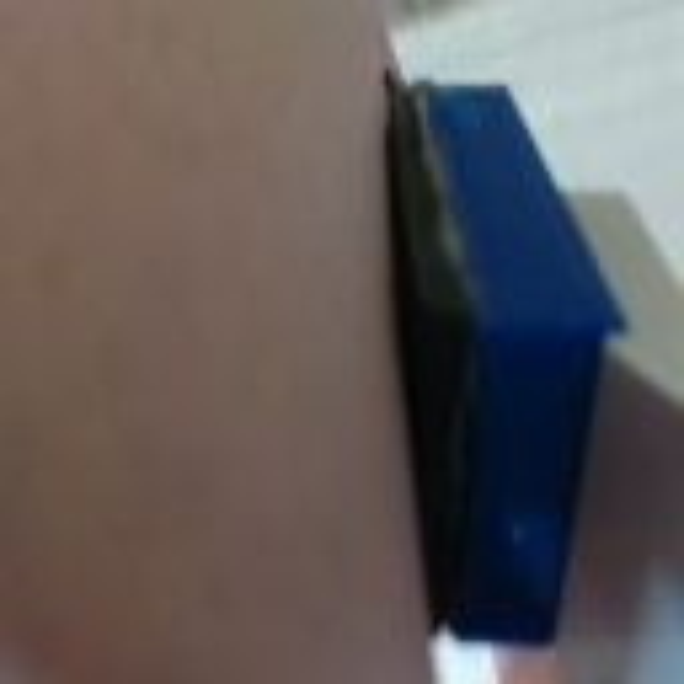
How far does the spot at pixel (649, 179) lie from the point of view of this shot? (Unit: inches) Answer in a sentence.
The range from the camera to the spot at pixel (649, 179) is 5.8 inches.
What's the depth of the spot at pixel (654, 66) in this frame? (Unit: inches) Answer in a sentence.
The distance between the lens and the spot at pixel (654, 66) is 5.3 inches.
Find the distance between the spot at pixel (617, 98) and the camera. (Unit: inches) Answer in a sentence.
Along the camera's viewing axis, the spot at pixel (617, 98) is 5.4 inches out.
